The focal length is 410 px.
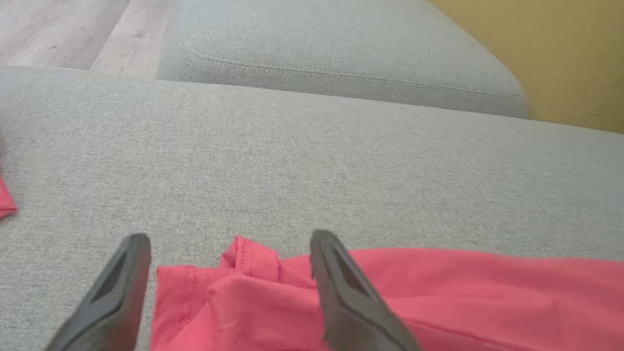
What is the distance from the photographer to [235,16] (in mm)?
628

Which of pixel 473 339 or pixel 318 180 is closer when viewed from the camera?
pixel 473 339

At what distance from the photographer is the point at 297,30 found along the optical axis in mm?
624

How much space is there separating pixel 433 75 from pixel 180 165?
470 mm

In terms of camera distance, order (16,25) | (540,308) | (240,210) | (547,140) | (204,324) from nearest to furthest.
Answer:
(204,324), (540,308), (240,210), (547,140), (16,25)

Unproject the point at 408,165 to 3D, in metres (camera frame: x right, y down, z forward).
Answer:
(0.070, -0.006, 0.327)

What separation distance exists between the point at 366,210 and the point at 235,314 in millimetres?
133

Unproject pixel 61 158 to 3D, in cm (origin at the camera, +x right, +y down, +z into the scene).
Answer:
(-16.6, -1.3, 24.5)

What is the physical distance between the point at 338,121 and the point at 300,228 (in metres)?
0.157

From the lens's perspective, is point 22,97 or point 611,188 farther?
point 611,188

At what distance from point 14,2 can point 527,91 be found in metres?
1.743

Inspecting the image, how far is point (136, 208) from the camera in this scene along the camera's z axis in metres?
0.224

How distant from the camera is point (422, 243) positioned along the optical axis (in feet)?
0.846

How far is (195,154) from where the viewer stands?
0.280 meters

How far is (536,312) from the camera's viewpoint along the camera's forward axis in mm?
201

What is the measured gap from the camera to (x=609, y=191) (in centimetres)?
36.6

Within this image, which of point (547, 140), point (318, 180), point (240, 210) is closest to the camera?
point (240, 210)

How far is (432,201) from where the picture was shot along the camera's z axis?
29.4 cm

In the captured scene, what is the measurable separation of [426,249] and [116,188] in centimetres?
18.2

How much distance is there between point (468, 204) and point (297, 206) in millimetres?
123

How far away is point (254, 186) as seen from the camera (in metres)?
0.265

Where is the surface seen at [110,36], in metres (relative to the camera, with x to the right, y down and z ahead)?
(-0.714, -0.505, 1.378)

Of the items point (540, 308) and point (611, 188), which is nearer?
point (540, 308)
